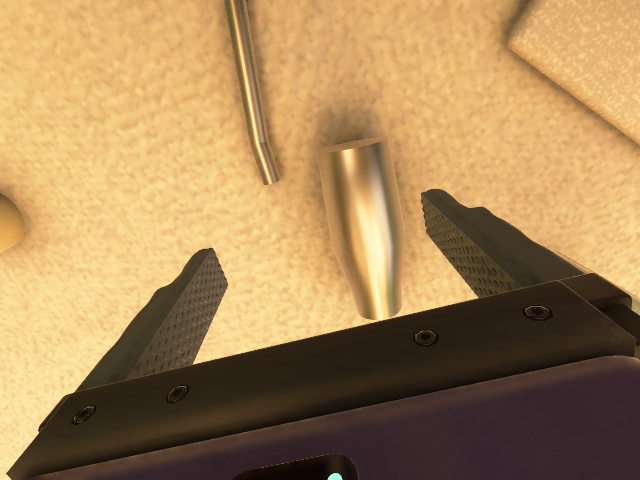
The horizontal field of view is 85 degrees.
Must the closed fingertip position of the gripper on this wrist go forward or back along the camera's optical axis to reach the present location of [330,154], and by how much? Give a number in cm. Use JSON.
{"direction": "forward", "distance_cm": 3.9}

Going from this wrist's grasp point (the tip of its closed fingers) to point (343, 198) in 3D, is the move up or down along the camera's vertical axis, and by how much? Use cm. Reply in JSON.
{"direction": "up", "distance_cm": 2.8}

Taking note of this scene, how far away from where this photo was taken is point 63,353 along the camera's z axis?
13.17 inches

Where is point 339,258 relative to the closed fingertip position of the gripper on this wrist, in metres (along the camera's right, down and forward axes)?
(0.014, 0.013, 0.070)

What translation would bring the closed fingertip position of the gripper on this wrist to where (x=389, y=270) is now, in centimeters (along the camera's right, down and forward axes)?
(4.9, 2.1, 6.3)

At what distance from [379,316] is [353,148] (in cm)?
12.7

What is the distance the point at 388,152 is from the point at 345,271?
9.0 cm

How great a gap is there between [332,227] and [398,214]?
0.047 m

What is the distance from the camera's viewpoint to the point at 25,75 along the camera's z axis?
0.244 m

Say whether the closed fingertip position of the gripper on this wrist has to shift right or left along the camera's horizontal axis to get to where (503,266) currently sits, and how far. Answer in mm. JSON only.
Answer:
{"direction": "right", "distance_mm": 52}

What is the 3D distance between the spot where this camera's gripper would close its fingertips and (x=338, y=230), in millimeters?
59

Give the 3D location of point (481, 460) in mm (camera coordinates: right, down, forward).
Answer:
(20, 27, 43)

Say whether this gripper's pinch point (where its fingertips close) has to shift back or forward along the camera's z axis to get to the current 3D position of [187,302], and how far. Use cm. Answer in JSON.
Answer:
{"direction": "back", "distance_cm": 4.1}

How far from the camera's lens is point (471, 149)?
267mm

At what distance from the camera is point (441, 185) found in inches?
10.93

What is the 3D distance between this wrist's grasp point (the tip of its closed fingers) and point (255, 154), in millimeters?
105

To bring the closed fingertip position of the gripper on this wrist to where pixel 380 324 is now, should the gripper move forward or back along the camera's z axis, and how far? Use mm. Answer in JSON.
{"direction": "back", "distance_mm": 112}

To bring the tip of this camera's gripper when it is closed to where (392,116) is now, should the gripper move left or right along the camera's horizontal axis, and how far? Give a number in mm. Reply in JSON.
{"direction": "right", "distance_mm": 53}

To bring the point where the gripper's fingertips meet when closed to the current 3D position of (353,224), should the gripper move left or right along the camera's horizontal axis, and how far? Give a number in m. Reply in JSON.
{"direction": "right", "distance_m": 0.022}

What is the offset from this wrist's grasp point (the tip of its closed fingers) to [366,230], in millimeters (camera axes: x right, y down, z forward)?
(31, -7, 48)
